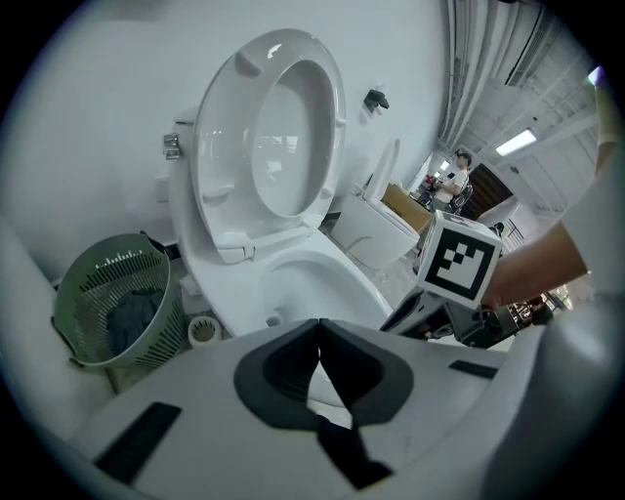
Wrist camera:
Measured from the camera, pixel 277,239 is thirteen inches away.
Measured from the camera, pixel 421,230 is fifty-seven inches away.
Measured from the camera, pixel 431,236 is five inches away.
Measured from the camera, pixel 310,220 is seventeen inches away.
Measured from the camera, pixel 348,288 is seventeen inches away.
